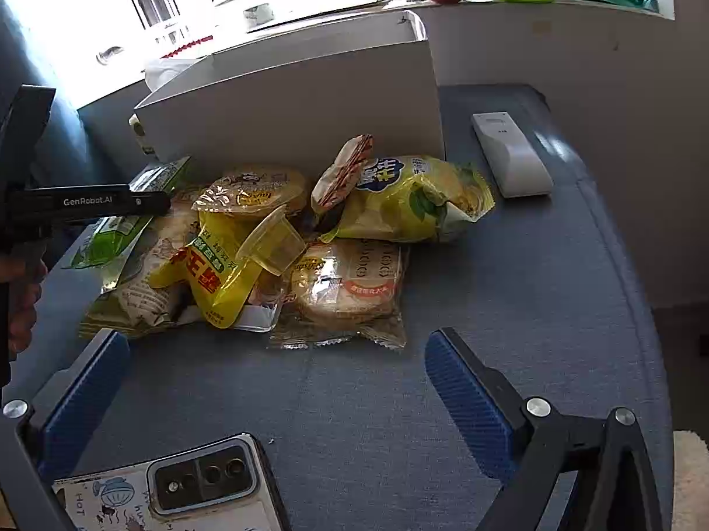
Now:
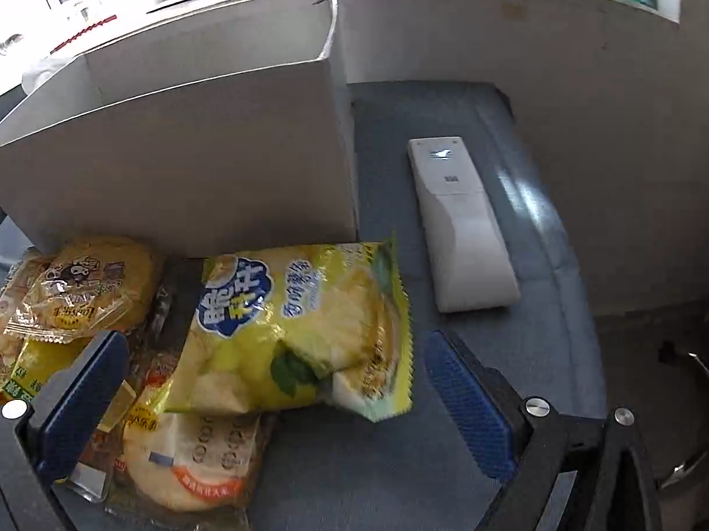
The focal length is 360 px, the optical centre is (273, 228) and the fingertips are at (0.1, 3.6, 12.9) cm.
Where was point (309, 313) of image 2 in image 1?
[429, 175]
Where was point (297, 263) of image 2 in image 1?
[415, 159]
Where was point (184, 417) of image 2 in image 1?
[347, 250]
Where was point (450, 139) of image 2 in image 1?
[500, 113]
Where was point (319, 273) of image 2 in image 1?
[429, 163]
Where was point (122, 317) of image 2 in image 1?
[291, 200]
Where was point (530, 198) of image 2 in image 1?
[558, 145]
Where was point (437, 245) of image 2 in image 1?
[498, 167]
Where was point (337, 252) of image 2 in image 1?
[437, 159]
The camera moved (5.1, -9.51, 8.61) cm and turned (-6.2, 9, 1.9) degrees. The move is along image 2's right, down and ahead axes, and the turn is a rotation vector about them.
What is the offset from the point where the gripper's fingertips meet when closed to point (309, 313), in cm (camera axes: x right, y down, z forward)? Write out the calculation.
In image 1: (429, 175)
Lens distortion: small
With the camera's turn undone = (429, 175) rotated by (6.2, -9, -1.9) degrees = (366, 134)
Disparity in y = 134 − 313 = -179 px
Pixels from centre = 134 − 228 = -94 px
Depth = (focal length × move down − pixels from centre × move ahead) ÷ disparity = (360 × (-9.51) − (-94) × 8.61) ÷ (-179) = (-3423.6 − (-809.34)) ÷ (-179) = -2614.26 ÷ (-179) = 14.6 cm
Right of the camera ≈ 1.5 cm
Down from the camera ≈ 3.6 cm
From the fingertips = (right, down, depth) − fingertips = (1.5, 3.6, 14.6) − (0.1, 3.6, 12.9) = (1.4, 0.0, 1.7) cm
Between the fingers? no
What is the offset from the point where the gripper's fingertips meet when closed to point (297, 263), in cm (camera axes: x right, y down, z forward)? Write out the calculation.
In image 1: (415, 159)
Lens distortion: small
With the camera's turn undone = (415, 159) rotated by (6.2, -9, -1.9) degrees = (353, 118)
Disparity in y = 118 − 263 = -145 px
Pixels from centre = 118 − 228 = -110 px
Depth = (focal length × move down − pixels from centre × move ahead) ÷ disparity = (360 × (-9.51) − (-110) × 8.61) ÷ (-145) = (-3423.6 − (-947.1)) ÷ (-145) = -2476.5 ÷ (-145) = 17.1 cm
Right of the camera = (x − centre x) × depth ÷ focal length = (297 − 273) × 17.1 ÷ 360 = 1.1 cm
Down from the camera = (y − centre y) × depth ÷ focal length = (263 − 228) × 17.1 ÷ 360 = 1.7 cm
From the fingertips = (right, down, depth) − fingertips = (1.1, 1.7, 17.1) − (0.1, 3.6, 12.9) = (1.0, -1.9, 4.2) cm
Between the fingers? no
